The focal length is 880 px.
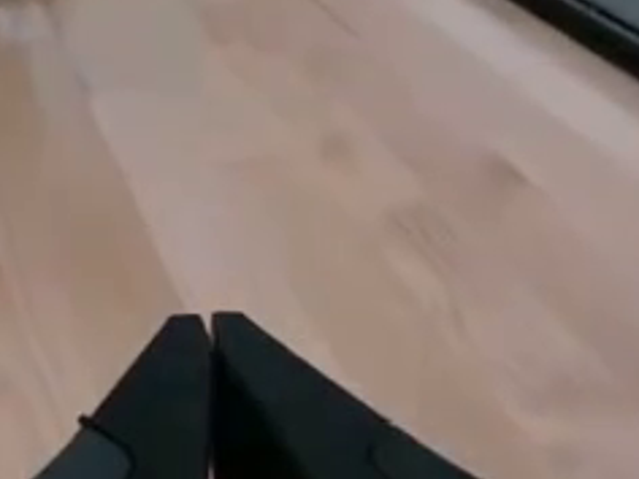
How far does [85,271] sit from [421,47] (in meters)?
0.286

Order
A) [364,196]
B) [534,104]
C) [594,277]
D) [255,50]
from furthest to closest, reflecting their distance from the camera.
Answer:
[255,50] > [534,104] > [364,196] > [594,277]

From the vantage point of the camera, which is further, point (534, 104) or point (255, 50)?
point (255, 50)

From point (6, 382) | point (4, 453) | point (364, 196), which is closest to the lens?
point (4, 453)

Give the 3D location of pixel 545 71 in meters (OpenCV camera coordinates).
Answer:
(0.128, -0.100, 0.551)

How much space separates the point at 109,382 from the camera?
336mm

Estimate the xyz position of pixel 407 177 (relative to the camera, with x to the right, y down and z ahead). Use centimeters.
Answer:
(4.1, -3.2, 45.9)

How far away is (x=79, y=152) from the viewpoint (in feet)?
1.522

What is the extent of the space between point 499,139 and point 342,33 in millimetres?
149

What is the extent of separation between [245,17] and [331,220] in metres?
0.234

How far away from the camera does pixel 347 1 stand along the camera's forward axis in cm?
62.9

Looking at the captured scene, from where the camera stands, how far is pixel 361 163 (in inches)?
18.34

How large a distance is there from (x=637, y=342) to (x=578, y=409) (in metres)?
0.047

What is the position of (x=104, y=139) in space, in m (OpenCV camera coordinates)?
(-0.120, -0.056, 0.475)

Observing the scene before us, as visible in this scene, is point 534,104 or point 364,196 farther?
point 534,104

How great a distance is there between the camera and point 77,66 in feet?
1.784

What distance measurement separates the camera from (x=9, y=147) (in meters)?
0.464

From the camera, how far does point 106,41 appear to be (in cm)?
56.9

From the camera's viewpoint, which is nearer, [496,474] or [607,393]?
[496,474]

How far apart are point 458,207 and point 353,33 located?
0.633ft

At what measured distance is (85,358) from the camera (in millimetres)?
345

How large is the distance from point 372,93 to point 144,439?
0.468 m

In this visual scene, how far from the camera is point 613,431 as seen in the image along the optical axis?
0.339 meters
